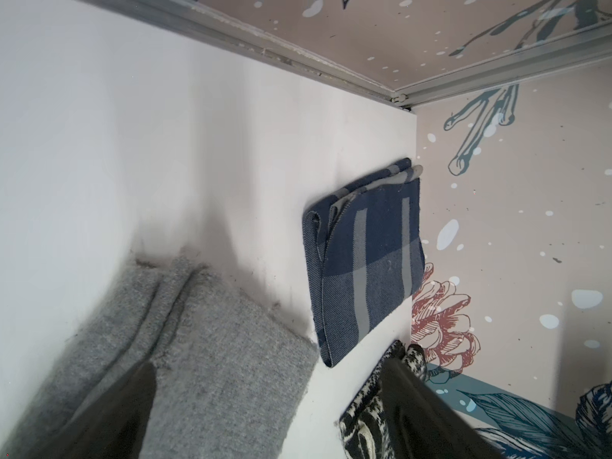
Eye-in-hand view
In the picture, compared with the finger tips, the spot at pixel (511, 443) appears lower.
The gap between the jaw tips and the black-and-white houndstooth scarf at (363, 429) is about 396mm.
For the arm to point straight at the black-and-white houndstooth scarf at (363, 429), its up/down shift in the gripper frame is 339mm down.
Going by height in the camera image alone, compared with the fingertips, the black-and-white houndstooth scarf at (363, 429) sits lower.
